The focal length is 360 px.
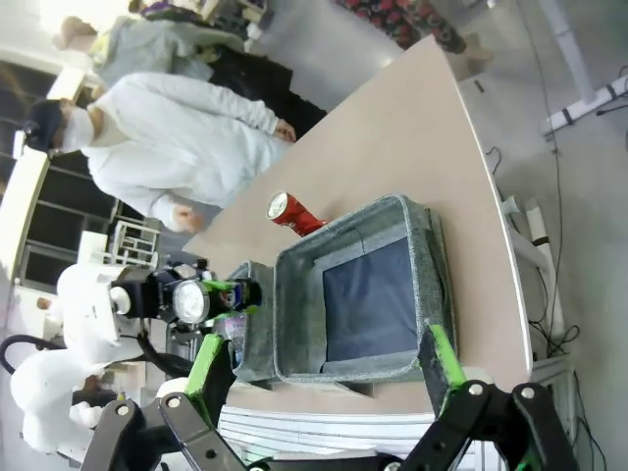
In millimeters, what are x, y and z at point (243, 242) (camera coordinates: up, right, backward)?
(2, -188, -927)

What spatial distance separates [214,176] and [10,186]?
586.5cm

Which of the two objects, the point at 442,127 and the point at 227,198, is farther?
the point at 227,198

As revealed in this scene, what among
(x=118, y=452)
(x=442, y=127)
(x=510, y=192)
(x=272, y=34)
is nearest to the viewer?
(x=118, y=452)

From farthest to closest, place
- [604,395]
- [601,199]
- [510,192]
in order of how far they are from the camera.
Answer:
[510,192] > [601,199] > [604,395]

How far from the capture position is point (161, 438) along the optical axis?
0.291ft

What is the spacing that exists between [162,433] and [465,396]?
0.090 m

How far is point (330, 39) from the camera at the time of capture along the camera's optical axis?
2.477 meters

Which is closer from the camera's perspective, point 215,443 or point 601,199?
point 215,443

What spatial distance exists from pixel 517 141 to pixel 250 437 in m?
1.432

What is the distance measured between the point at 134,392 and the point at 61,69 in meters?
6.238

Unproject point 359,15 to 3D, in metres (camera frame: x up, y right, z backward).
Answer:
(0.927, 0.181, -1.233)

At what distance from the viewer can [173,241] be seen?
15.350 ft

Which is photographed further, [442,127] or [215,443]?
[442,127]

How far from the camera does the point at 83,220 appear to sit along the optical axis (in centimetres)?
548.6

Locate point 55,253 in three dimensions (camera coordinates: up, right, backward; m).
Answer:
(-0.170, -4.453, -4.979)

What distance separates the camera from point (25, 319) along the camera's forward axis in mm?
4117

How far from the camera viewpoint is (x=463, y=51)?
141.2cm

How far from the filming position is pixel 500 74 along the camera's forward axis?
1.322 meters

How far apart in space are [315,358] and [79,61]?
23.609 ft

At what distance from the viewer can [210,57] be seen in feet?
4.422

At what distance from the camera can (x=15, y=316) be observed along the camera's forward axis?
401.9cm

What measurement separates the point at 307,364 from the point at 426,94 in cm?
49.1
